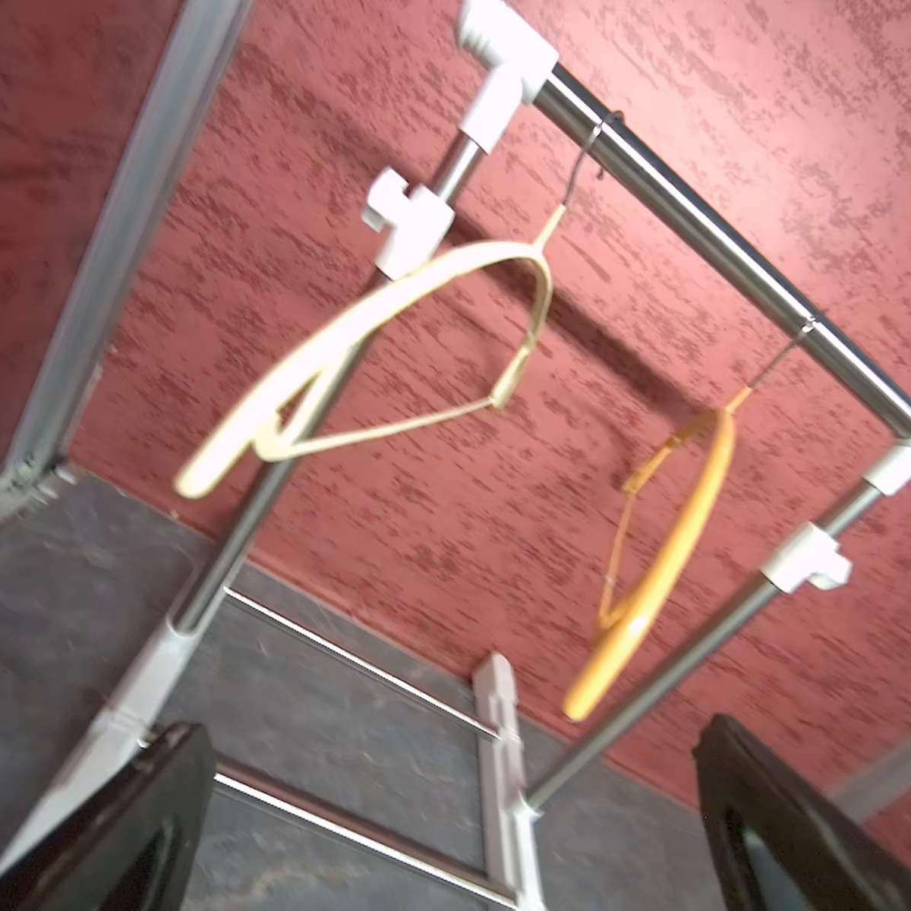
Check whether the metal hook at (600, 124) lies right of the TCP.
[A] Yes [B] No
[A] Yes

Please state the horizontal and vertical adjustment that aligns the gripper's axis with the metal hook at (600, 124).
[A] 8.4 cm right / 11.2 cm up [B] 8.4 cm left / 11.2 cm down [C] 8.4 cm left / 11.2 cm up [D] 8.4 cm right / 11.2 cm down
[A] 8.4 cm right / 11.2 cm up

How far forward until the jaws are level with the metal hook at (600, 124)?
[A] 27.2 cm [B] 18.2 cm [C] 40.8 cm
[A] 27.2 cm

